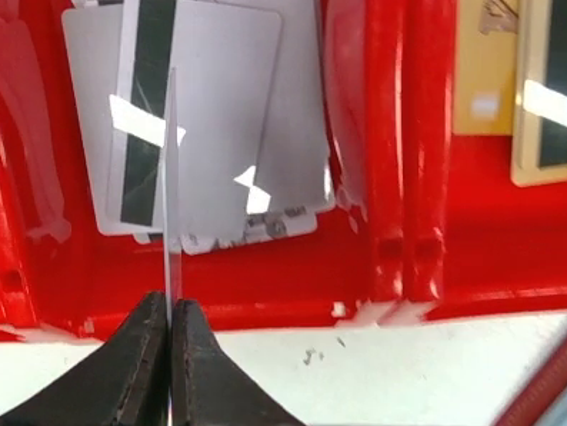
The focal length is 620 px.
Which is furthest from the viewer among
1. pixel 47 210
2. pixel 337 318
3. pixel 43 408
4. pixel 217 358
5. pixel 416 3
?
pixel 337 318

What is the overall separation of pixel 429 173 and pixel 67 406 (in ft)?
0.393

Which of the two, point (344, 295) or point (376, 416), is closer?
point (344, 295)

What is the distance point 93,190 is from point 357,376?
15.2cm

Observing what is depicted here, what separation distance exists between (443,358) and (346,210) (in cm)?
9.4

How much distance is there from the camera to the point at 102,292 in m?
0.232

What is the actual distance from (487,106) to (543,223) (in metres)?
0.059

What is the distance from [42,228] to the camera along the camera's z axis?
0.197m

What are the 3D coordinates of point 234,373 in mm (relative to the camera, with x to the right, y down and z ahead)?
(-8, 25, 95)

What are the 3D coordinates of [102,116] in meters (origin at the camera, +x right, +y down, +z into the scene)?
(-0.066, -0.035, 0.219)

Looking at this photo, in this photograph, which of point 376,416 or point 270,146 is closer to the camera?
point 270,146

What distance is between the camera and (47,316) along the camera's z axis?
7.47 inches

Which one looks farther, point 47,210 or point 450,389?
point 450,389

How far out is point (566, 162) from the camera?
24.0 cm

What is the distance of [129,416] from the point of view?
0.076 meters

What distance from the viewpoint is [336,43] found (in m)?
0.189

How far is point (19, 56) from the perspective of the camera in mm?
193

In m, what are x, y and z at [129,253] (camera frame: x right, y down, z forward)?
(-0.064, 0.017, 0.248)

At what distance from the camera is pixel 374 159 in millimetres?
170

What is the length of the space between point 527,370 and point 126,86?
0.718ft

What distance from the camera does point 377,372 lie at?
29.4 cm

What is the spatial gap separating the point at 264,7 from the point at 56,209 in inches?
3.97

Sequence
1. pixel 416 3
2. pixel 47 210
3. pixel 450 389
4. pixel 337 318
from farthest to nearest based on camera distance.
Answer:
pixel 450 389 > pixel 337 318 > pixel 47 210 > pixel 416 3
